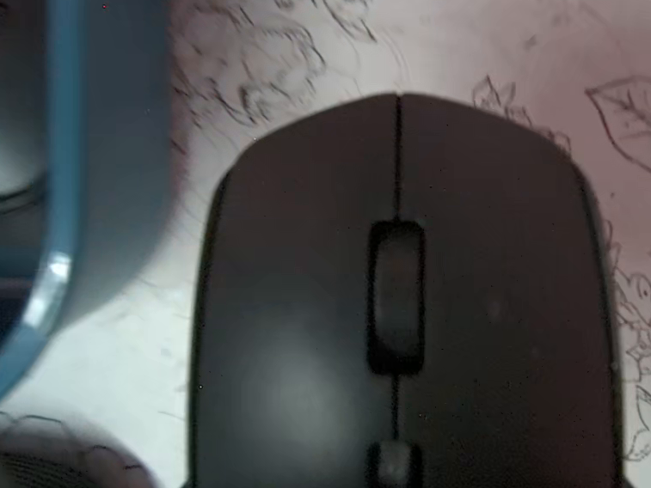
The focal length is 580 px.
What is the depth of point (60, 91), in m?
0.106
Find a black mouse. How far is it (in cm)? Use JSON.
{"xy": [404, 397], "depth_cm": 6.9}
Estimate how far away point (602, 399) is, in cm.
7.1
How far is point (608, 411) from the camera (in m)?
0.071
